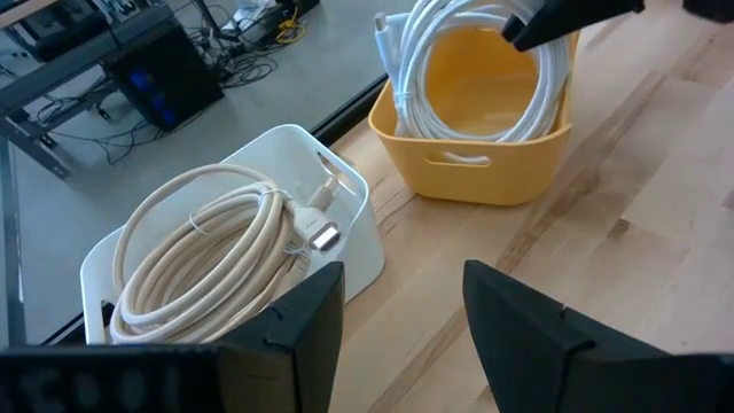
<question>Of the right or left border of the picture, which does the yellow plastic bin @ (483, 75) sit nearer to?</question>
<answer>right</answer>
<question>Could the gripper sweep through the whole left half of the photo and hit the part of the yellow plastic bin @ (483, 75)?</question>
<answer>no</answer>
